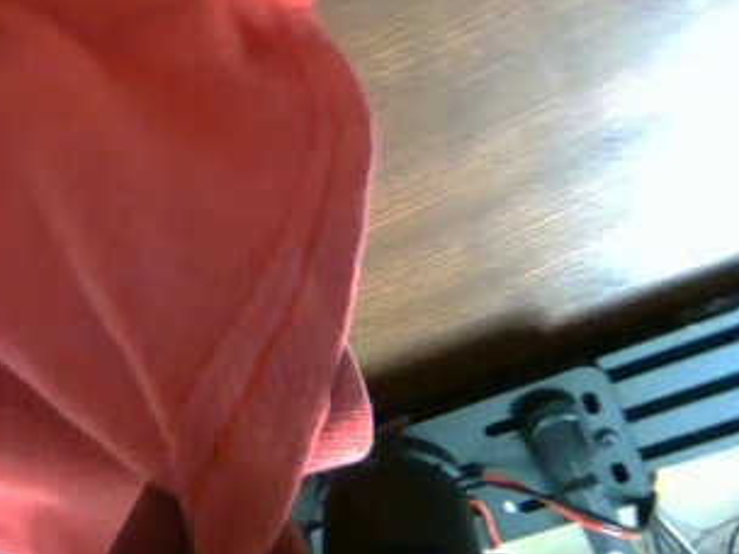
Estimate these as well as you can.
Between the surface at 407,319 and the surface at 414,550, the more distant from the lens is the surface at 407,319.
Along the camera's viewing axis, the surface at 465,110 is 324 millimetres out.
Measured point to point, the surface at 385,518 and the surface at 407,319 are 85 millimetres apart.
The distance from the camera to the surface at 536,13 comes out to 312 millimetres.
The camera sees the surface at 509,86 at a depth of 322 millimetres.
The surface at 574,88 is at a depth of 323 millimetres.
